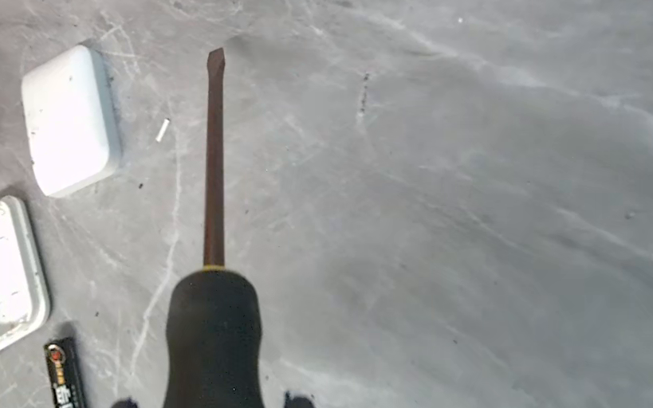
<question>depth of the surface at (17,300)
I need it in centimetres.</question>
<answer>about 20.1 centimeters</answer>
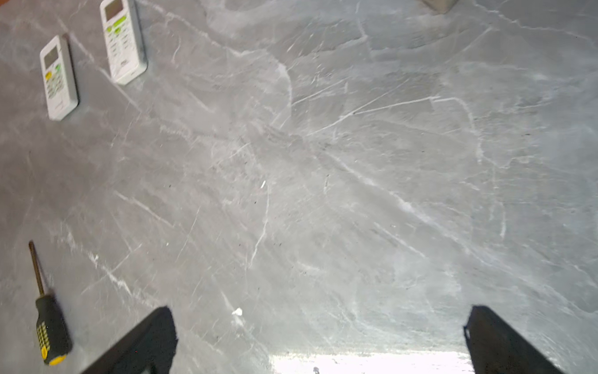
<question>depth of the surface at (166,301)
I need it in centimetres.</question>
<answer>about 40.2 centimeters</answer>
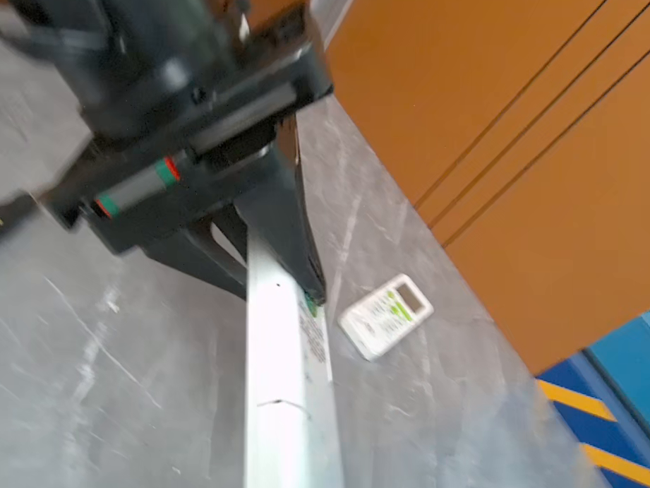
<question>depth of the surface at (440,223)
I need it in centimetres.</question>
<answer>about 74.3 centimeters</answer>
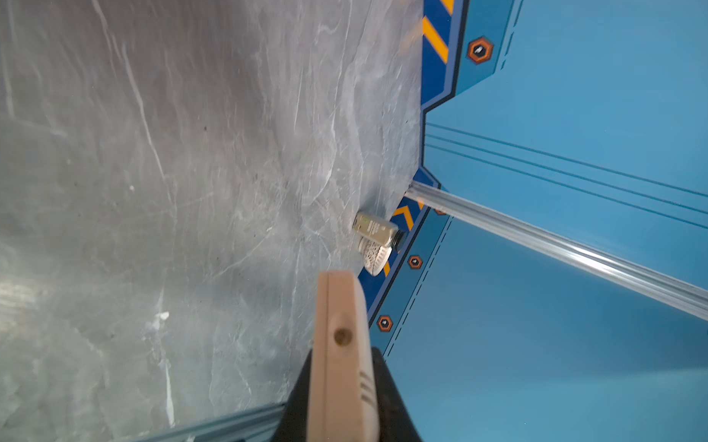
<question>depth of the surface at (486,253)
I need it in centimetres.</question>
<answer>about 77.8 centimeters</answer>
